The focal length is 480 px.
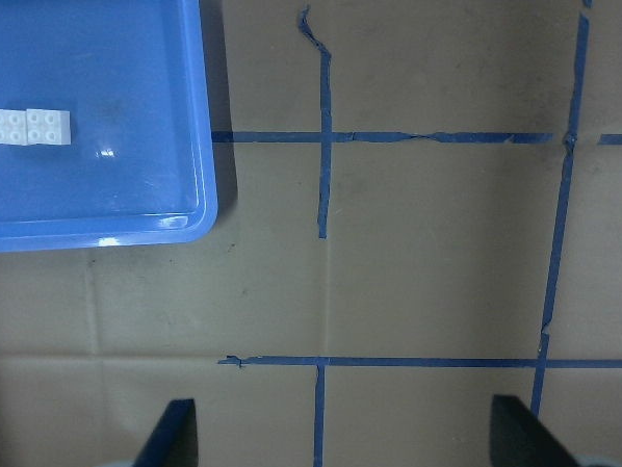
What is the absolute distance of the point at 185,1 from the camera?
1.358 ft

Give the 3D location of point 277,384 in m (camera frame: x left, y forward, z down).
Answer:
(0.037, 0.533, 0.166)

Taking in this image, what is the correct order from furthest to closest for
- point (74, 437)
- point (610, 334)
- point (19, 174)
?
point (74, 437), point (610, 334), point (19, 174)

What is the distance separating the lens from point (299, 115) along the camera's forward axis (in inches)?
18.32

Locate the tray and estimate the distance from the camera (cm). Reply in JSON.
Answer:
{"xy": [126, 192], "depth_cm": 48.5}

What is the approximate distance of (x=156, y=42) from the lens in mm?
451

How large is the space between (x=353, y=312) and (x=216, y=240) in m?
0.16

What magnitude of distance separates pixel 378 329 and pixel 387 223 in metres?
0.12

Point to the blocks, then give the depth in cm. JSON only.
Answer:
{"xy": [30, 127], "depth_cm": 45.1}

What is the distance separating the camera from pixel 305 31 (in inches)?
17.63

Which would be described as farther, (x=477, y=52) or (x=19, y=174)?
(x=19, y=174)

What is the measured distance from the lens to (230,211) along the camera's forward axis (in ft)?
1.60

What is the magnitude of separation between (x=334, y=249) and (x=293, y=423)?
208 millimetres

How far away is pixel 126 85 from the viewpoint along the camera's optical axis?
0.46 meters

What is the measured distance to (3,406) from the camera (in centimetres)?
54.4

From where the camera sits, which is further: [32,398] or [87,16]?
[32,398]

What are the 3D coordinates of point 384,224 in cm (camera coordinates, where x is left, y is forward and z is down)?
(-7.4, 49.0, -0.9)

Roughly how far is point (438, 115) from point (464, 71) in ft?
0.15

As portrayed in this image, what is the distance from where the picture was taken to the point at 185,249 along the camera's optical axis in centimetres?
49.8
